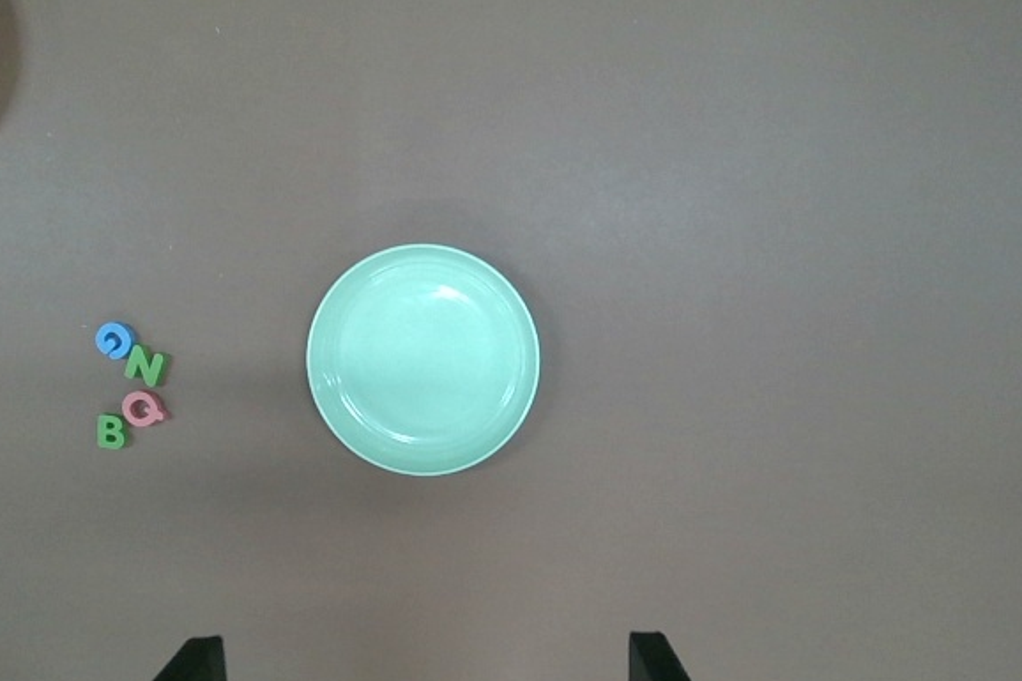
The physical width of the plate at pixel 423,342 comes out to 19.6 cm.
Looking through the camera, the green letter at pixel 152,367 is about 60.9 cm away.
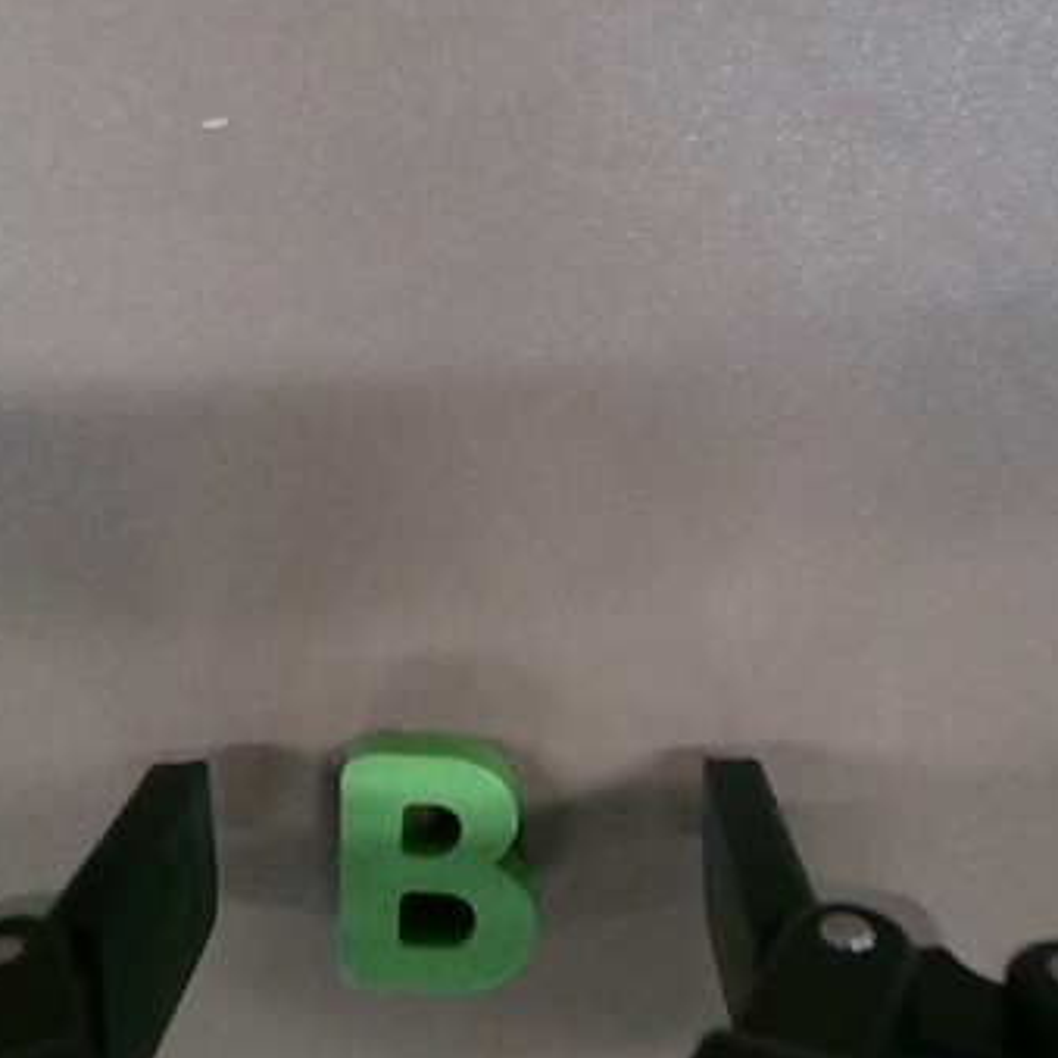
The physical width of the green letter at pixel 435,872 comes out to 2.3 cm.
Looking through the camera, the green letter at pixel 435,872 is about 15.1 cm away.
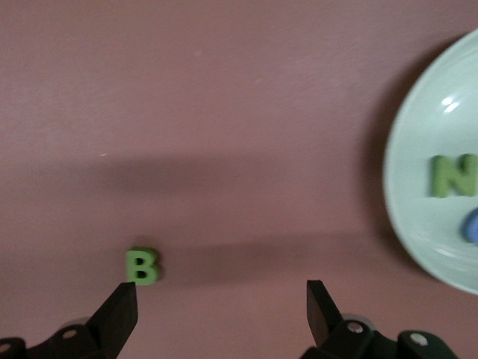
Looking through the camera, the green letter at pixel 142,268 is about 23.9 cm away.
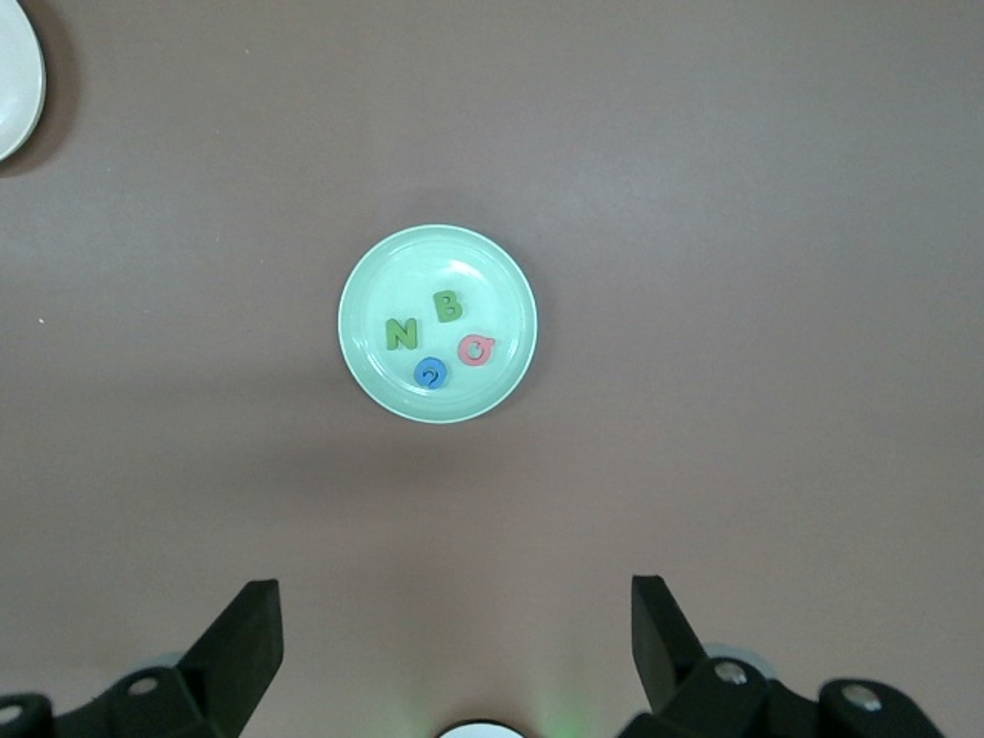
Looking through the camera, the plate at pixel 438,306 is about 61.1 cm away.
